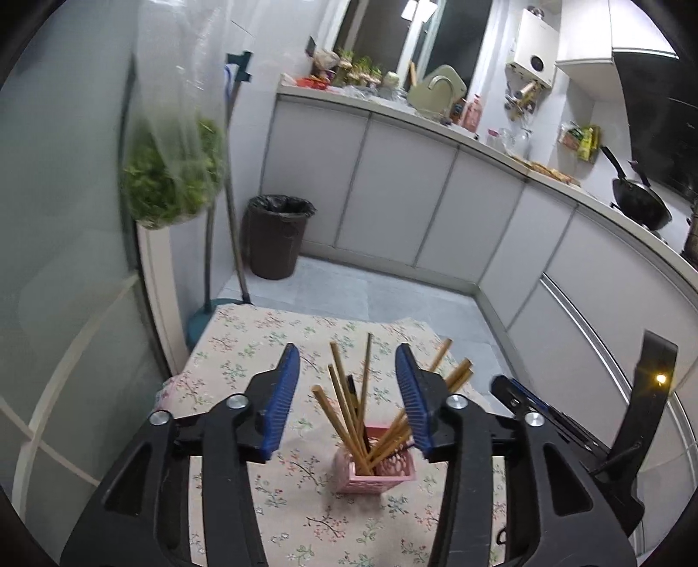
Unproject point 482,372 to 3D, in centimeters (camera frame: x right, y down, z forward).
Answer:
(53.1, 34.8, 93.9)

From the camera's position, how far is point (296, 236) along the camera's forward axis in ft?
3.38

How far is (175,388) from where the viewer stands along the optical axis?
339mm

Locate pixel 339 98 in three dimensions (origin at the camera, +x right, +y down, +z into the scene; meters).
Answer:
(-0.038, -0.750, 0.896)

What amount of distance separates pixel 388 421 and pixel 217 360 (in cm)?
31.0

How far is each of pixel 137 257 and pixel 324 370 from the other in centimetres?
35.5

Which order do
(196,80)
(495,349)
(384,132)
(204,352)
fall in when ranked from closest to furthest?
(196,80), (204,352), (384,132), (495,349)

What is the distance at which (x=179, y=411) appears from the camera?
313 mm

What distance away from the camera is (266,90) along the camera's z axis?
767 millimetres

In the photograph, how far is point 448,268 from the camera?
1.34 meters

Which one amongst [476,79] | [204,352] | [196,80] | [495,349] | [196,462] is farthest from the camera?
[476,79]

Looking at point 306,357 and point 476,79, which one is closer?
point 306,357

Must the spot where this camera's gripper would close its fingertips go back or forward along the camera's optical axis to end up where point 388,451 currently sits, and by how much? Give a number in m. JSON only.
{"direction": "forward", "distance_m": 0.155}

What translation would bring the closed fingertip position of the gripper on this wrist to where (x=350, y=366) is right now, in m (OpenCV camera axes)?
(0.002, 0.116, 0.352)

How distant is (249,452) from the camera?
65 mm

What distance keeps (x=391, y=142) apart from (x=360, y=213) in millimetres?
352

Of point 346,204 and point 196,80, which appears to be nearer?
point 196,80

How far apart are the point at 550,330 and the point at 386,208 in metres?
0.87

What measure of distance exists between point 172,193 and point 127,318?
0.797 ft

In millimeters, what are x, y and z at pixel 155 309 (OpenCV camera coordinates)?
(-294, 37, 329)

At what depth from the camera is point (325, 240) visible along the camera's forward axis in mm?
1272

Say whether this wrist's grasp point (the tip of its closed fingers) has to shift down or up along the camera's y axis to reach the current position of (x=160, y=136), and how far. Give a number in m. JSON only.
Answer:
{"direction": "up", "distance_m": 0.135}

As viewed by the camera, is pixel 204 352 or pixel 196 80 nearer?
pixel 196 80

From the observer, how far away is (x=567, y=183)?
3.349 feet

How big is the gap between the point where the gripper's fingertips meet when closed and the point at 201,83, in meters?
0.22

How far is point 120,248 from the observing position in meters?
0.24

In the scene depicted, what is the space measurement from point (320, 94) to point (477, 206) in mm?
861
